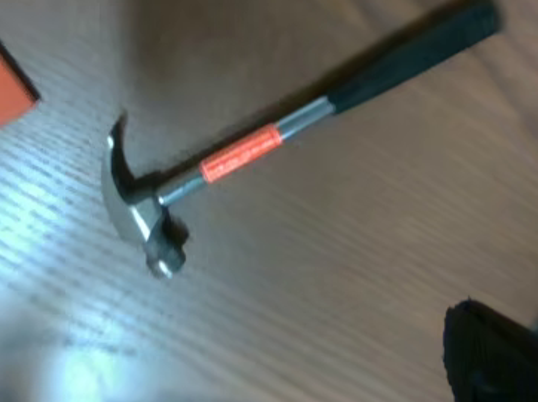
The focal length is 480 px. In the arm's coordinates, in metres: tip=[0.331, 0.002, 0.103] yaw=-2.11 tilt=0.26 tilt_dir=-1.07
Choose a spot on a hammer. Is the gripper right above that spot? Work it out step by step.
Hammer: pixel (140, 201)
Going straight down, the gripper lands at: (174, 174)
Gap right in the image ≈ -0.015 m
Gap up in the image ≈ -0.009 m
Image right, in the arm's axes = (cos(yaw), sin(yaw)) = (cos(-2.11), sin(-2.11)) = (-0.513, -0.858)
Image up, in the arm's axes = (-sin(yaw), cos(yaw)) = (0.858, -0.513)
Move = gap right × image right + gap up × image up = -0.015 × (-0.513, -0.858) + (-0.009) × (0.858, -0.513) = (0.000, 0.017) m
New position = tip + move = (0.331, 0.002) + (0.000, 0.017) = (0.331, 0.019) m
Length of the move = √(0.000² + 0.017²) = 0.017 m
Lined up (within 0.02 m)? 0.017 < 0.02, so yes
